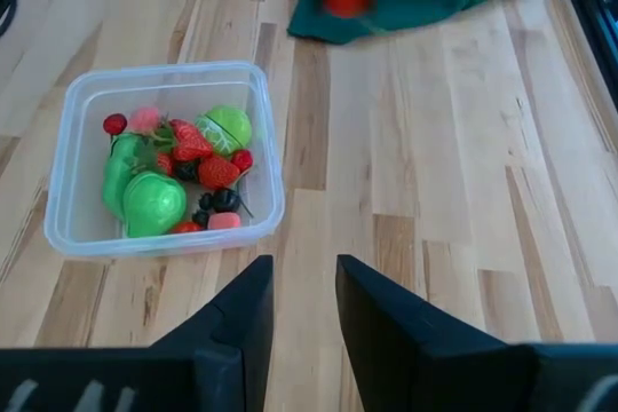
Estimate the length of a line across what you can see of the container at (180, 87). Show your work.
Real span ≈ 17.8 cm
Edge pixels: (53, 168), (275, 152)
Apparent span = √((275 - 53)² + (168 - 152)²) = 223 px
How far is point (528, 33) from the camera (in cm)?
47.4
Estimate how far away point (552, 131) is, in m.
0.400
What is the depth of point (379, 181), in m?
0.364
